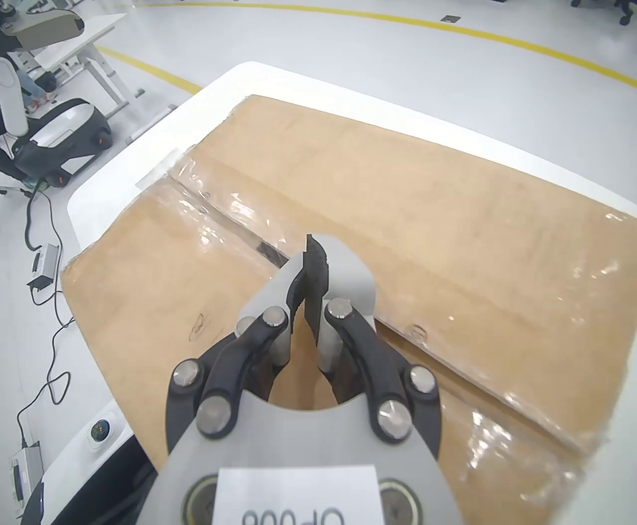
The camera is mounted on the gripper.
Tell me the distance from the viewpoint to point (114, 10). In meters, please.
About 3.814 m from the camera.
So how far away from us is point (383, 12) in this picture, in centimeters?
Close to 180.6 cm.
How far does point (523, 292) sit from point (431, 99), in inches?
~62.2 in
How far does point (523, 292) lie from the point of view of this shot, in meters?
The camera is 0.099 m from point (523, 292).
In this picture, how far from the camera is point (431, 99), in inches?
It's 49.6 in away.
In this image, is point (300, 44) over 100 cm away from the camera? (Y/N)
Y
